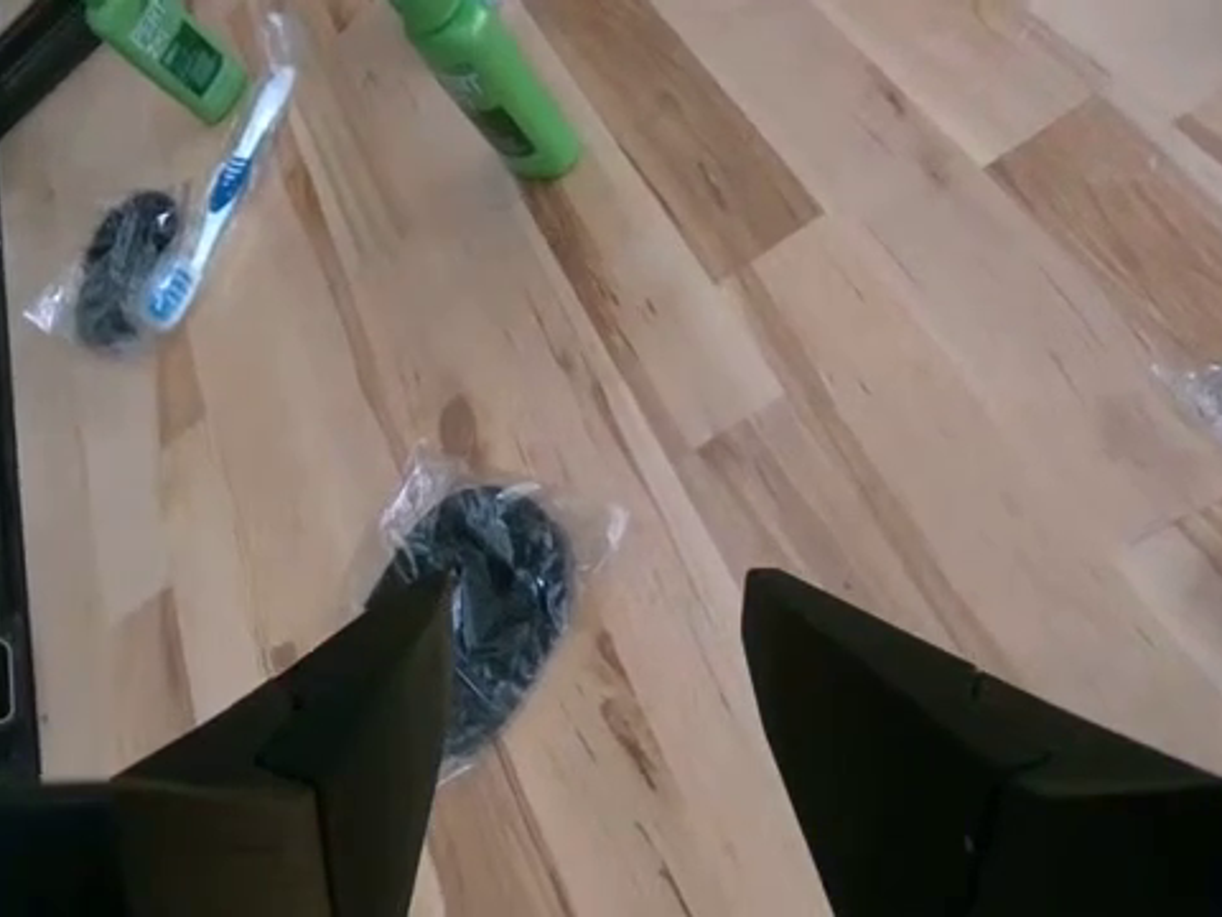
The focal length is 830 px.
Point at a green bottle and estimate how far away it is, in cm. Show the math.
Location: (507, 105)
Endpoints: (456, 103), (524, 54)
Size in the image = √((524 - 456)² + (103 - 54)²) = 84 px
True size ≈ 3.0 cm
Distance = focal length · true size / size in the image = 830 · 3.0 / 84 = 29.6 cm
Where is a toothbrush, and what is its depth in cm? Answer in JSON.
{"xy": [169, 301], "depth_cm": 41.5}
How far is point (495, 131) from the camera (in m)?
0.315
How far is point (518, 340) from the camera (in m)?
0.322
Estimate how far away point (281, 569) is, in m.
0.341
